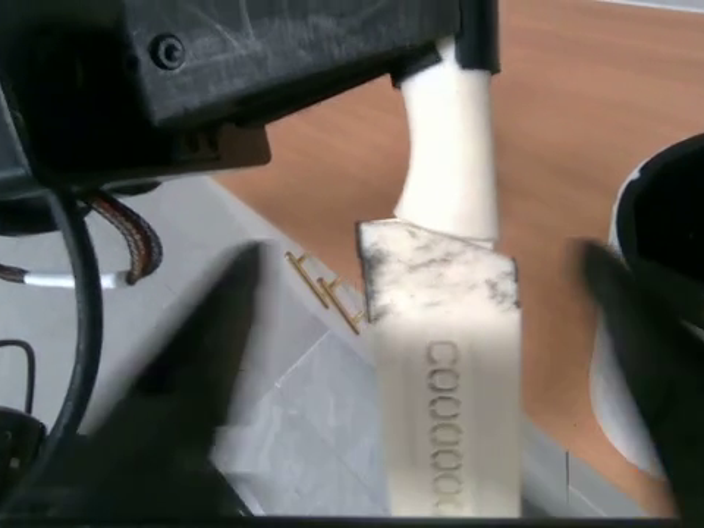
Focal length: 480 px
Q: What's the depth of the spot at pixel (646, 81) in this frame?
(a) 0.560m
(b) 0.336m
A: a
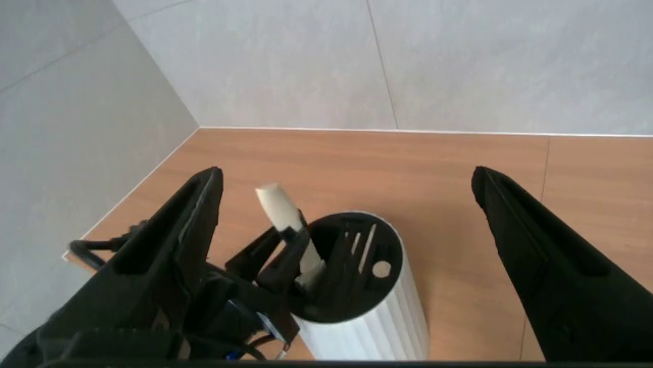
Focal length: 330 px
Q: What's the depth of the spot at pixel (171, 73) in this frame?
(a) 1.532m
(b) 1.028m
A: b
